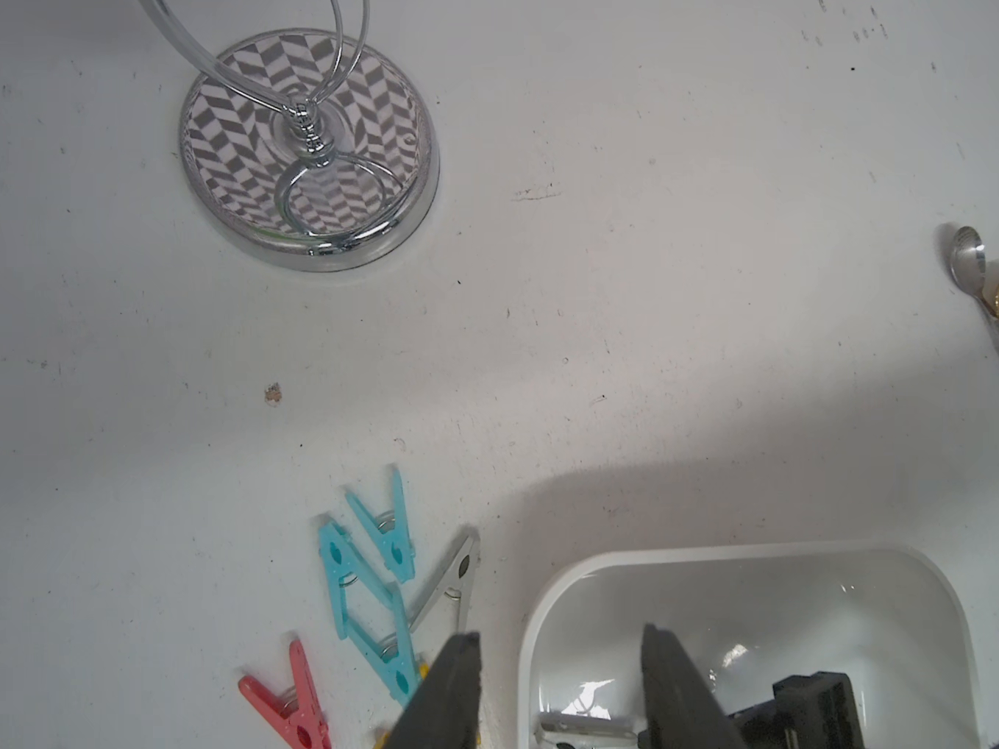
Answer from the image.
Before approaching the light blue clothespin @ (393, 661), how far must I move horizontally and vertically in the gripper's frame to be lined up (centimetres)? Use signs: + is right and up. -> (-7.1, -17.1)
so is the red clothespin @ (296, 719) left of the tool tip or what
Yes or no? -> Yes
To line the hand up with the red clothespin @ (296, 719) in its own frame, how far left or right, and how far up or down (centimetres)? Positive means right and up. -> (-11.8, -18.3)
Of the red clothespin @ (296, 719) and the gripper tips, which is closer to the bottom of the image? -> The red clothespin @ (296, 719)
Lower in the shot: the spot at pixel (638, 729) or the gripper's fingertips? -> The spot at pixel (638, 729)
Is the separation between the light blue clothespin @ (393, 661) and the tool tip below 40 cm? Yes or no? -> Yes
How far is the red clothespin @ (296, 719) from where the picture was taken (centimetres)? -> 25.3
